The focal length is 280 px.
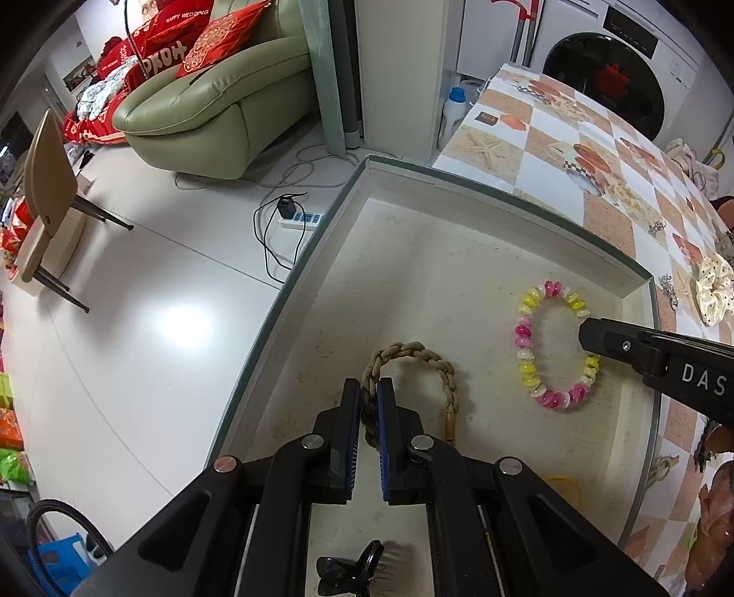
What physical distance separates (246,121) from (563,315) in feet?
2.78

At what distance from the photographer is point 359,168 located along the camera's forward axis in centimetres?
14.6

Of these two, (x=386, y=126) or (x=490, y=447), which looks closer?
(x=490, y=447)

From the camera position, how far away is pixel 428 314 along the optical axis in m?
0.15

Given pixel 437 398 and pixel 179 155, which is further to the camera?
pixel 179 155

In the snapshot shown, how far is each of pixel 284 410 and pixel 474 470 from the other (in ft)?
0.31

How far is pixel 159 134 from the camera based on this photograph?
65.2 cm

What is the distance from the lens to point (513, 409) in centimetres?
12.6

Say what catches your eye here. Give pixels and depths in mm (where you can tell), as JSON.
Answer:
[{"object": "brown braided bracelet", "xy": [431, 358]}, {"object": "shallow grey-green box", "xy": [505, 195], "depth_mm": 140}, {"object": "yellow band", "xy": [564, 487]}]

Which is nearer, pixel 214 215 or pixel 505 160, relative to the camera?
pixel 505 160

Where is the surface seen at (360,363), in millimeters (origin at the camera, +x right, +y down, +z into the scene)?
(-5, 25, 139)

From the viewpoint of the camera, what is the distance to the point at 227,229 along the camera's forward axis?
2.882ft

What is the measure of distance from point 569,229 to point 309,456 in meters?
0.18

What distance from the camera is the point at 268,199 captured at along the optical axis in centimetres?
91.5

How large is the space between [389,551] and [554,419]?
11.0 centimetres

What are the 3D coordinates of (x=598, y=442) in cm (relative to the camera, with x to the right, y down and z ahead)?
(13.7, 7.7, 11.5)

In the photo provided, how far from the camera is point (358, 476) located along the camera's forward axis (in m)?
0.12

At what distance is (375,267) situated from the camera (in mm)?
159
